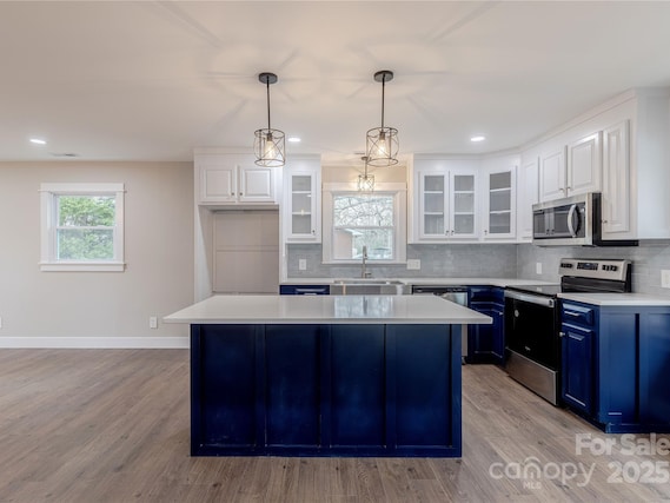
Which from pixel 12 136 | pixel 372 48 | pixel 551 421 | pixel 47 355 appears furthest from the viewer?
pixel 47 355

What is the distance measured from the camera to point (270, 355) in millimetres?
2306

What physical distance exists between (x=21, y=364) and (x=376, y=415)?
412 cm

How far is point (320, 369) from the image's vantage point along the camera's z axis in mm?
2307

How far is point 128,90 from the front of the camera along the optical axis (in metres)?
2.65

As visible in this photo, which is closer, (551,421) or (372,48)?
(372,48)

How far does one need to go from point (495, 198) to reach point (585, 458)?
2888mm

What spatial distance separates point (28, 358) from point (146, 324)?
4.23 feet

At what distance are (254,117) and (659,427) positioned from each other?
12.5ft

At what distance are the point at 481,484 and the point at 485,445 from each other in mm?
455

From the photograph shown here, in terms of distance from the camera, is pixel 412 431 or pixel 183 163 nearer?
pixel 412 431

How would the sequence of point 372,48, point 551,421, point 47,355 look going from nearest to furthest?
1. point 372,48
2. point 551,421
3. point 47,355

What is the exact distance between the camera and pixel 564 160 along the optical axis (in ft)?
11.4

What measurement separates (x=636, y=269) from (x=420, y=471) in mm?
2393

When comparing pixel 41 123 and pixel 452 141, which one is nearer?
pixel 41 123

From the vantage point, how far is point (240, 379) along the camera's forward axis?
7.52 ft

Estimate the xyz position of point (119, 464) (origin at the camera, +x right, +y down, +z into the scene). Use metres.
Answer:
(-1.30, 1.28, 2.20)

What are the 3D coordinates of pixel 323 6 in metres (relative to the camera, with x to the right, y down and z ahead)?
(-0.06, -1.16, 1.78)

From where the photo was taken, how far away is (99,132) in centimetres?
356

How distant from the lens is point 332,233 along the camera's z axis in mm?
4815

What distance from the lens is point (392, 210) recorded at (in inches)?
192

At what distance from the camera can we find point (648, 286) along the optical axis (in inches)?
117

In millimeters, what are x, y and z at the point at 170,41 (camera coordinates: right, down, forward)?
(-919, -1166, 2048)
